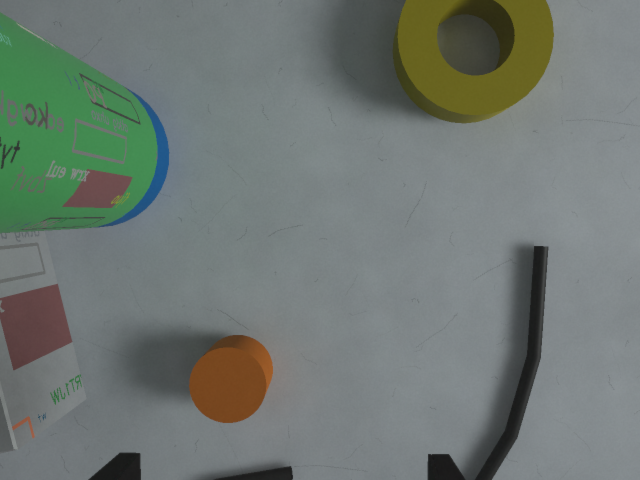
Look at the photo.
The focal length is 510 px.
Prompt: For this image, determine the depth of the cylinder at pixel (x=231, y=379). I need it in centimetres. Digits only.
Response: 21.2

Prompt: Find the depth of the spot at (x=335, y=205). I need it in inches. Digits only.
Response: 9.0

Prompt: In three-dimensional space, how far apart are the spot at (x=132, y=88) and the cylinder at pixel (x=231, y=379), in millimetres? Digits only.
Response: 135

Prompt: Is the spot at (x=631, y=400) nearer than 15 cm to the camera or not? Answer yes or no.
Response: no

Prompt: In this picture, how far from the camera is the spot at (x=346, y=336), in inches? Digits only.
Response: 9.1

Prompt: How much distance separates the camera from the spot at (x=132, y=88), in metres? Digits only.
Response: 0.229

